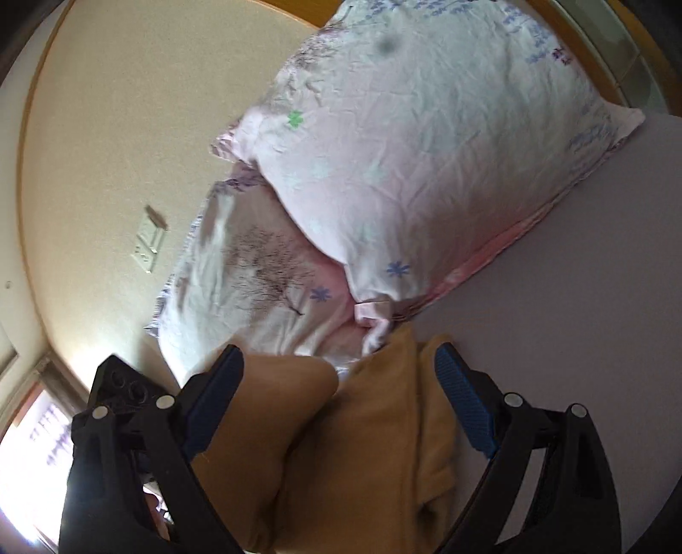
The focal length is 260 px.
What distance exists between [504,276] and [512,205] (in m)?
0.072

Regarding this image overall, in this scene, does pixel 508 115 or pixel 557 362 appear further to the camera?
pixel 508 115

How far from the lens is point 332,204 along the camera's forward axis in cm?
26.2

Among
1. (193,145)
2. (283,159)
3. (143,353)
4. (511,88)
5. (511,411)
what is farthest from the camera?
(143,353)

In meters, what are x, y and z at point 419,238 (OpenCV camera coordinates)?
(0.077, -0.040, 0.245)

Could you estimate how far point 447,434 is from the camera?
0.150 m

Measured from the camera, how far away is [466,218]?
0.225 m

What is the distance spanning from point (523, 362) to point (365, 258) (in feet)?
0.605

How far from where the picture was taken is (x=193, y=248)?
36.9cm

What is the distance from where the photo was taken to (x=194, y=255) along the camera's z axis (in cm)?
37.2

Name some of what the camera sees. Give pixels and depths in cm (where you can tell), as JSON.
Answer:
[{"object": "pillows", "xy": [426, 149], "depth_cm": 20.0}, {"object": "bed", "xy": [575, 298]}]

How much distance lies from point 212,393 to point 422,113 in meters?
0.244

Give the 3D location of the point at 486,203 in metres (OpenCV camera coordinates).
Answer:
(0.139, -0.072, 0.213)

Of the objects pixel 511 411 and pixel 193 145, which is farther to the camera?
pixel 193 145

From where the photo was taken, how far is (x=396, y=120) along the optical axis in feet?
0.645

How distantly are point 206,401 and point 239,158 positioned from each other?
1.342 feet

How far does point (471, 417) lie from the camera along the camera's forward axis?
2.94 inches

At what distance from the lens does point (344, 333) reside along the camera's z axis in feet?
1.127
